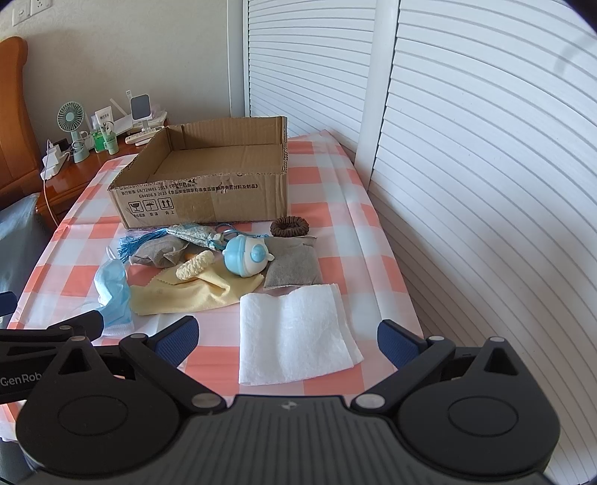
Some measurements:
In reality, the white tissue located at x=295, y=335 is 11 cm wide.
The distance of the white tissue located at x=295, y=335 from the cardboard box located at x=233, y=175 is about 20 cm.
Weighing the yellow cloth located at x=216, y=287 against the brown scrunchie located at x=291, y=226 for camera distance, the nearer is the yellow cloth.
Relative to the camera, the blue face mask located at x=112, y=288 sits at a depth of 25 cm.
